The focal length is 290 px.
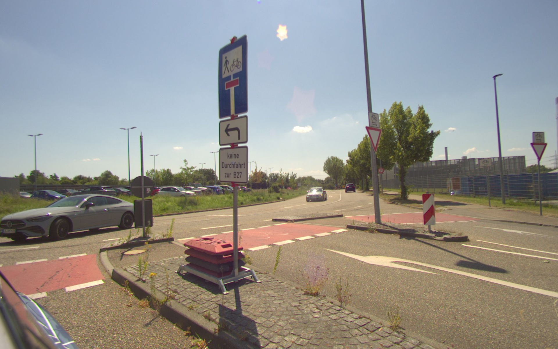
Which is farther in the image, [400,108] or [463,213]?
[400,108]

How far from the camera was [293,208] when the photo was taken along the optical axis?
2091 centimetres

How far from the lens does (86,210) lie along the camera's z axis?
10139 mm

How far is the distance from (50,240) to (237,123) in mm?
8750

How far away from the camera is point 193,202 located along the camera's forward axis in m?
25.1

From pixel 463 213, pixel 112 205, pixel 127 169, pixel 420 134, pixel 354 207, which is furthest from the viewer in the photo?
pixel 127 169

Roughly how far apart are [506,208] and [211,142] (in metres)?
16.5

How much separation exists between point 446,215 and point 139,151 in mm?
12387

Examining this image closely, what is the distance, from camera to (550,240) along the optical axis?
260 inches

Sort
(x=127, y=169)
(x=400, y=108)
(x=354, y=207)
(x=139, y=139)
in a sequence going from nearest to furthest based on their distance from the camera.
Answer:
(x=139, y=139), (x=354, y=207), (x=400, y=108), (x=127, y=169)

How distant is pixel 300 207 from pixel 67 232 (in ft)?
50.3

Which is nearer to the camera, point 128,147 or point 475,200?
point 475,200

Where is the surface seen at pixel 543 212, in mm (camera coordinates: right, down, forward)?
(11313, 1575, 12186)

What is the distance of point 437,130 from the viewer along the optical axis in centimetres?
2073

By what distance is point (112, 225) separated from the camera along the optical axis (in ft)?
36.7

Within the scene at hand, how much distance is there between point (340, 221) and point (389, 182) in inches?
2220

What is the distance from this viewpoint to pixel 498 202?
17.3 m

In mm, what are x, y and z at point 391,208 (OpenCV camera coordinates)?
(6806, 1952, 16903)

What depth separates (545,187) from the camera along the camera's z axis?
32039mm

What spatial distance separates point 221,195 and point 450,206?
82.2ft

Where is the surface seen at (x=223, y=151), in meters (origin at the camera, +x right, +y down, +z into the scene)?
(-0.66, -0.27, 3.71)

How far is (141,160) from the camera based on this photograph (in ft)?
25.9

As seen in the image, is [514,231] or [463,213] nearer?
[514,231]
